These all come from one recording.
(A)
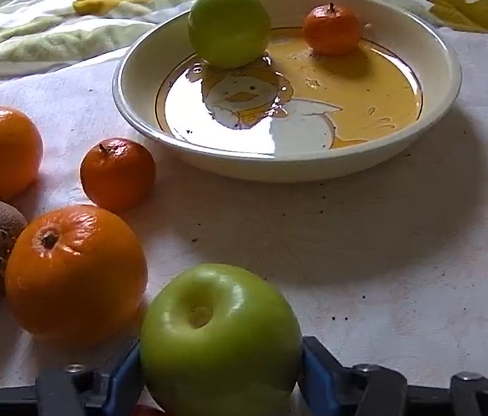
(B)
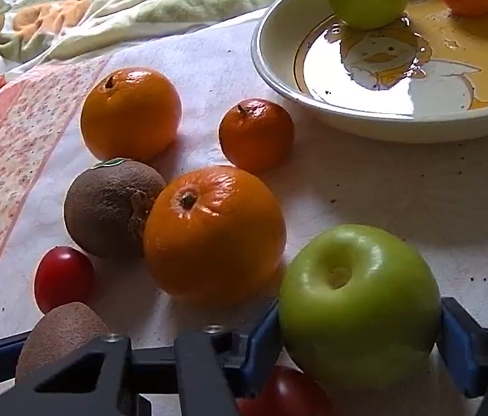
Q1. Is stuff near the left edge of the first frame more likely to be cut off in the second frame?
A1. No.

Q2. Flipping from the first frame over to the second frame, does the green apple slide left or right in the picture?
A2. Right.

